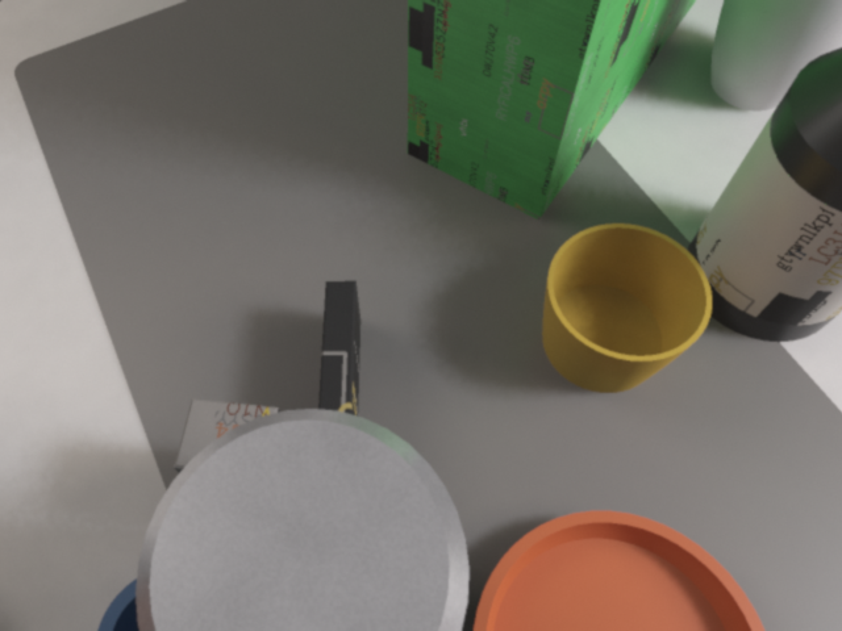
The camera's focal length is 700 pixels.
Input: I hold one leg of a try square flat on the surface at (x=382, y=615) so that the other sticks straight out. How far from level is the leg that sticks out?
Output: 90°
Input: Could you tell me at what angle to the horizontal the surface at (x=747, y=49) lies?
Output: 83°
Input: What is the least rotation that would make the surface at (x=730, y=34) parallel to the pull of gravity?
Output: 8°
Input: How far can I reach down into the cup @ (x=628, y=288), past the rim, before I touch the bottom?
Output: 0.035 m
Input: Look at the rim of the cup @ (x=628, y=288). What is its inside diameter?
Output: 0.053 m
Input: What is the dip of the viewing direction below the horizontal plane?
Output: 62°
